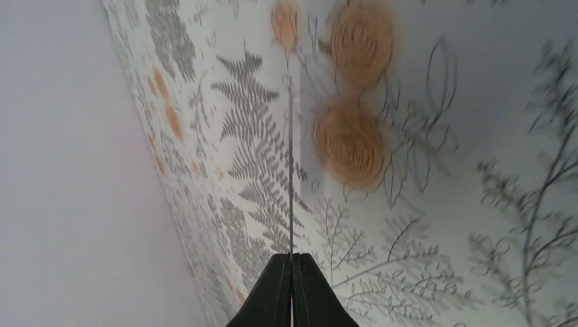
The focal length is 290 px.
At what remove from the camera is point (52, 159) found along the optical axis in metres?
0.393

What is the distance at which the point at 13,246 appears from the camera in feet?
1.341

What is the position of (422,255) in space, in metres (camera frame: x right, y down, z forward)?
(0.051, 0.035, 0.113)

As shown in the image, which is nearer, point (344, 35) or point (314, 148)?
point (344, 35)

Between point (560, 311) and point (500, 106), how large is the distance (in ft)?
0.200

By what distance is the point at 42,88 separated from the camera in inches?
13.90

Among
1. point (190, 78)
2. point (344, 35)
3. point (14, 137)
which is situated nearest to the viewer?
point (344, 35)

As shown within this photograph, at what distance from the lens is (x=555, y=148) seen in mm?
68

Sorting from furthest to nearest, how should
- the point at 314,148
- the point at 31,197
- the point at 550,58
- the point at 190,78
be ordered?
the point at 31,197 → the point at 190,78 → the point at 314,148 → the point at 550,58

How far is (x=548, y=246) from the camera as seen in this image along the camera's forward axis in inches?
3.06

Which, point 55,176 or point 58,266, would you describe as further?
point 58,266

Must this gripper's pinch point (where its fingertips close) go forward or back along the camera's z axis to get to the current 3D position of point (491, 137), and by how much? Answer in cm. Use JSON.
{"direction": "back", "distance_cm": 1.7}

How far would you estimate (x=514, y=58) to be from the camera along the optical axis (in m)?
0.068

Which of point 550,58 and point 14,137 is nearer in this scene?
point 550,58

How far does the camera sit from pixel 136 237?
53.9cm

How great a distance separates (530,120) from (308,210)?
0.372 feet

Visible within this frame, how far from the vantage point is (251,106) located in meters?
0.171

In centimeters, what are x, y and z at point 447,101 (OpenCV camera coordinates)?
(4.5, -1.9, 8.3)

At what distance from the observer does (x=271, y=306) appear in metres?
0.061

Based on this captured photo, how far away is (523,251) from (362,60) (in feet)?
0.248

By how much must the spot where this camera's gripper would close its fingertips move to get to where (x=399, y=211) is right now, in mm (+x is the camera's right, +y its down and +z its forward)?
(41, -16, 18)

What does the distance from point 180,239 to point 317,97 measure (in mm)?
563

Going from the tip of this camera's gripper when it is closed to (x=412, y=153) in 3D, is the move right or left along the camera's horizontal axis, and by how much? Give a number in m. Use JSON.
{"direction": "right", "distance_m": 0.040}

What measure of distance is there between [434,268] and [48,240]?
53.6cm

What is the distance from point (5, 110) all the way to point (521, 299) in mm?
486

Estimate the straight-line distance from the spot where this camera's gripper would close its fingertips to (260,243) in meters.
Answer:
0.158

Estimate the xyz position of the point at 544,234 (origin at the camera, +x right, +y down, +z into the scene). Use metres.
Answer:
(0.068, 0.018, 0.077)
